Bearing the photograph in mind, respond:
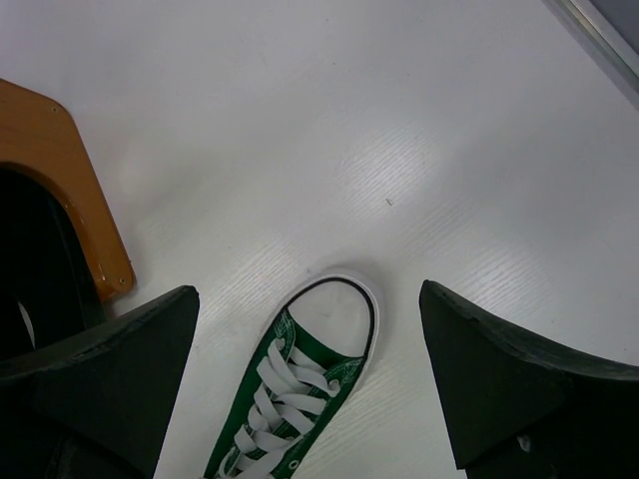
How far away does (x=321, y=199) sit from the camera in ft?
1.12

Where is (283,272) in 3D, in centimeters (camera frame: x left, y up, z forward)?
(3.4, -2.7, 34.8)

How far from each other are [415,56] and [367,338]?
0.23 metres

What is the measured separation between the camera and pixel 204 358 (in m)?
0.36

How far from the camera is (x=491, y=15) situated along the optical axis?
0.32 meters

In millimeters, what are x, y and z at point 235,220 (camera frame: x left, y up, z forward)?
(77, 20, 352)

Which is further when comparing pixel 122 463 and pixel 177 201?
pixel 177 201

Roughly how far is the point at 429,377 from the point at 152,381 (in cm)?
27.4

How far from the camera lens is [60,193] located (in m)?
0.32

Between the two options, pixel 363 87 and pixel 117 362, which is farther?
pixel 363 87

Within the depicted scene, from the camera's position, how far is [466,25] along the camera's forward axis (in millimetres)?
321

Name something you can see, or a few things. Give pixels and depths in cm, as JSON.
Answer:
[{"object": "black shoe", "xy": [25, 249], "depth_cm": 30.2}]

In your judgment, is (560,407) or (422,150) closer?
(560,407)

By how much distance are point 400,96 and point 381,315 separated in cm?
18.5

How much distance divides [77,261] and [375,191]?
255mm

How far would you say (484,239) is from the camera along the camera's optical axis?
0.32m

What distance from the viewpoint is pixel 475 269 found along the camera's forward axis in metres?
0.33

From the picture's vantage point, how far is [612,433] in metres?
0.06
